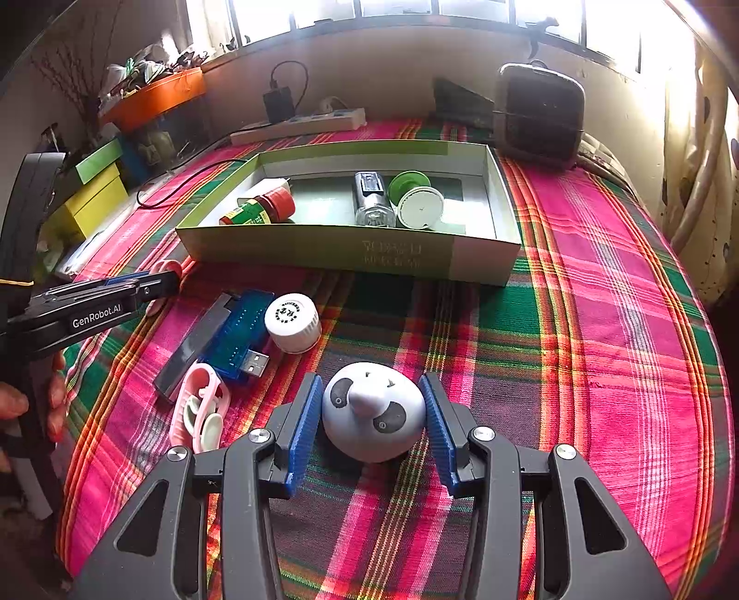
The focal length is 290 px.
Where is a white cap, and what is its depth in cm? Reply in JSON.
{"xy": [293, 321], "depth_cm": 13.5}
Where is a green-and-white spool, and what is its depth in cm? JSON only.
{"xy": [416, 201], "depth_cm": 17.9}
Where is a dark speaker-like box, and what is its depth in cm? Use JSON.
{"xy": [538, 111], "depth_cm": 22.8}
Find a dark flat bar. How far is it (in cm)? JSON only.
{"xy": [192, 349], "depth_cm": 14.1}
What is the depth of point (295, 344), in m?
0.137
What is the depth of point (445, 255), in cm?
15.3
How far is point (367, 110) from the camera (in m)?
0.457
